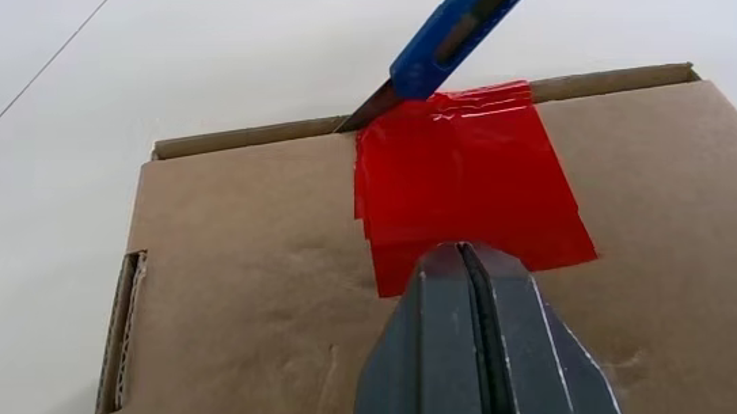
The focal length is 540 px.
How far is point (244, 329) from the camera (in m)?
0.104
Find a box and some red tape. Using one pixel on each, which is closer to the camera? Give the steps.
Box: pixel (714, 308), depth ≈ 10.5 cm
Red tape: pixel (455, 166), depth ≈ 12.7 cm
Compare the depths: 10.5 < 12.7
Closer: box
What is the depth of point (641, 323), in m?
0.104
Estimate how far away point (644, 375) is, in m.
0.097
